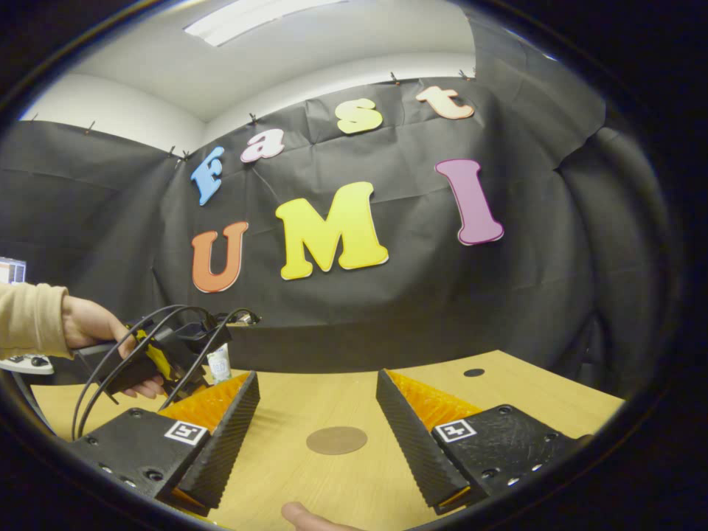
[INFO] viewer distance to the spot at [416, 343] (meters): 0.621
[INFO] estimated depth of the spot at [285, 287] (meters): 0.757
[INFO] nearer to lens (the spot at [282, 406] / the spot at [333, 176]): spot at [282, 406]
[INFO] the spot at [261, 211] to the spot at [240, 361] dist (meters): 0.654
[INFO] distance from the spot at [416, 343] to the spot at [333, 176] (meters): 0.676
